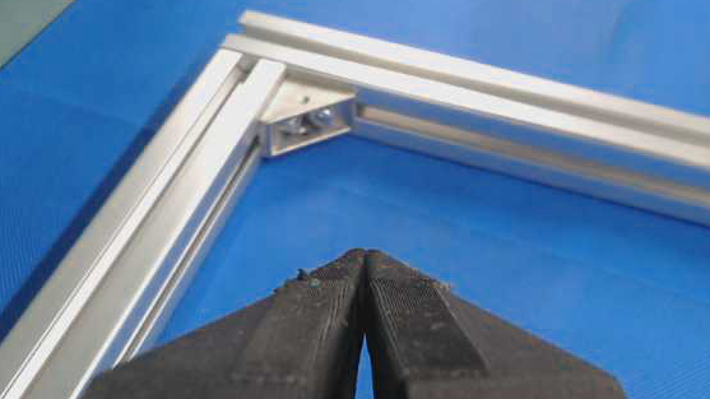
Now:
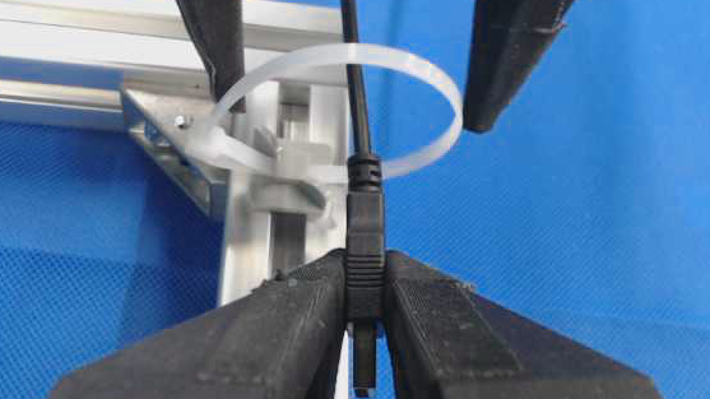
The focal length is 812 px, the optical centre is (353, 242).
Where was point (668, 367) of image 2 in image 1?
out of view
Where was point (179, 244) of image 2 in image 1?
out of view
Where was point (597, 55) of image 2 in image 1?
out of view
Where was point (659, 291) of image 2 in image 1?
out of view
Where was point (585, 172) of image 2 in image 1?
out of view
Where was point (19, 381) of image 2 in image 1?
out of view
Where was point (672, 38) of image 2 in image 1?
out of view
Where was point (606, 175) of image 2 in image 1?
out of view
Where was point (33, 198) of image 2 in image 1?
out of view
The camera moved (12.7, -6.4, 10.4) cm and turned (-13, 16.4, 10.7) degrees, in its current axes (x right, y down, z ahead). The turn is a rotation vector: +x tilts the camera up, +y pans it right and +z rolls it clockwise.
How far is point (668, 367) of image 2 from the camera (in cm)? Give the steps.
Same point in image 1: out of view, so can't triangulate
Estimated depth ~ 22.1 cm
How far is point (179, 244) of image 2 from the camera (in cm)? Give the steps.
Same point in image 1: out of view, so can't triangulate
Estimated depth ~ 21.2 cm
